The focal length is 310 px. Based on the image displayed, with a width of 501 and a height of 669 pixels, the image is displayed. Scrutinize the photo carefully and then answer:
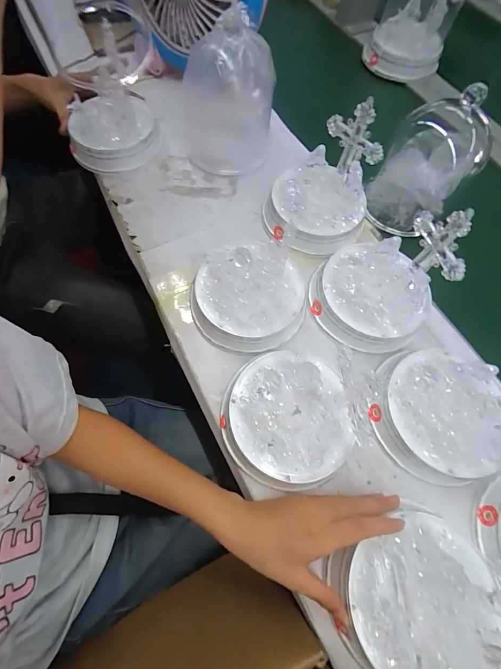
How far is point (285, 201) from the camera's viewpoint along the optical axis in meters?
0.442

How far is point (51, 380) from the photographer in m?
0.309

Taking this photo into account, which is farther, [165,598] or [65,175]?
[65,175]

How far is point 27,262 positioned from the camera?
1.923 feet

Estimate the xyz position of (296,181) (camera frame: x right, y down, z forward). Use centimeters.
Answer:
(6.3, -22.3, 45.2)

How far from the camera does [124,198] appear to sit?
0.467 metres

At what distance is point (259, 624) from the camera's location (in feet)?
1.058

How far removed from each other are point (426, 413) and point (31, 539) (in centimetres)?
42.2

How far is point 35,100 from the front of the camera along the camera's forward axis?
19.51 inches

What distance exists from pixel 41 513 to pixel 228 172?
51.9 cm

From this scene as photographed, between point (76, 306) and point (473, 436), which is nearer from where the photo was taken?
point (473, 436)

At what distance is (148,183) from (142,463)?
0.409 metres

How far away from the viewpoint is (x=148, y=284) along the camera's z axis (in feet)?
1.401

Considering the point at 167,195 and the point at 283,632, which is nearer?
the point at 283,632

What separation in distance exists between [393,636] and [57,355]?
16.33 inches

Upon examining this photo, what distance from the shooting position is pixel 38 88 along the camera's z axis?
0.481 metres

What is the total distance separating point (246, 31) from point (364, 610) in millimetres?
623

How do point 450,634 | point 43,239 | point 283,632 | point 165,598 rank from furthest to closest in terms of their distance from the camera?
1. point 43,239
2. point 165,598
3. point 283,632
4. point 450,634

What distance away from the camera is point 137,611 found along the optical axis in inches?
16.37

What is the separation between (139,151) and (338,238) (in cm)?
33.2

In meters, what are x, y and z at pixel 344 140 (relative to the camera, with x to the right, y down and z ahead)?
(0.119, -0.252, 0.407)

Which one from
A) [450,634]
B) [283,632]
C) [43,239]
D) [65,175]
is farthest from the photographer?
[65,175]

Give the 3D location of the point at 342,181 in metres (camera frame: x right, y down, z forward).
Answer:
(0.127, -0.220, 0.450)
